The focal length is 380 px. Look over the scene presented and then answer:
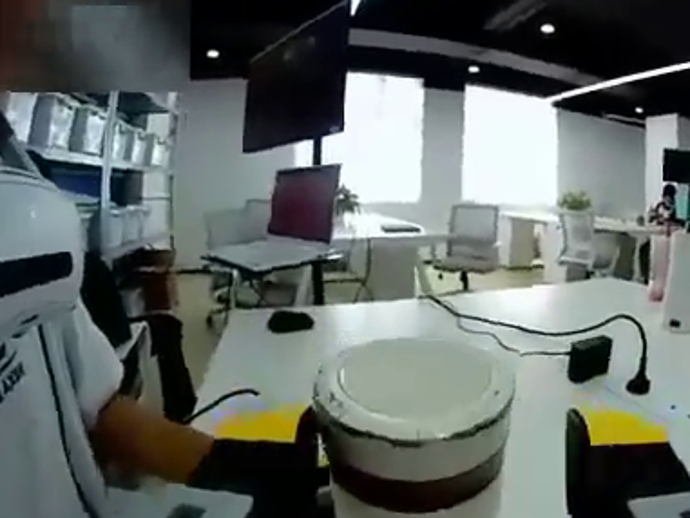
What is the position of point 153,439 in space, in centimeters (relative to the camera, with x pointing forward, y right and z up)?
(33.9, -21.7, -18.9)

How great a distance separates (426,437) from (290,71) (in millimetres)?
1135

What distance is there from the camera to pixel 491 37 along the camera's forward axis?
12.245 feet

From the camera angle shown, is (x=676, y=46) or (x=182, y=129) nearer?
(x=676, y=46)

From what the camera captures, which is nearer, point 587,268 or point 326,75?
point 326,75

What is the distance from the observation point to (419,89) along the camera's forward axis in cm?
472.8

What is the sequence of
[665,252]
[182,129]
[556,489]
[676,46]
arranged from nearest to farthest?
[556,489]
[665,252]
[676,46]
[182,129]

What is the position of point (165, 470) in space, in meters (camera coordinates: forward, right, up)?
(0.326, -0.203, -0.217)

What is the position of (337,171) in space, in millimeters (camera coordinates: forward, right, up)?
(1037, -24, 240)

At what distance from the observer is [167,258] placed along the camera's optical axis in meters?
2.96

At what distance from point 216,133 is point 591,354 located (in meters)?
4.85

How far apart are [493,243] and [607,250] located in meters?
1.16

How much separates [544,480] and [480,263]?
117.11 inches

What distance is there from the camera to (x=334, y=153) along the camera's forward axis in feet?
15.30

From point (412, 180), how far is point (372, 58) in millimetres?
1722

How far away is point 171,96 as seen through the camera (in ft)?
9.68

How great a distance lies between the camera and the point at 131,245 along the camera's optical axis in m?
2.30

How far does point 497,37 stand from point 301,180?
397.4 centimetres

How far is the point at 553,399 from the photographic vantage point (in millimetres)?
437

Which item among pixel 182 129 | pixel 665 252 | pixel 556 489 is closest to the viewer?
pixel 556 489

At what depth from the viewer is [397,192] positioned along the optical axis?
4839mm

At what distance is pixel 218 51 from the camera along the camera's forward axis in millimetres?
4159
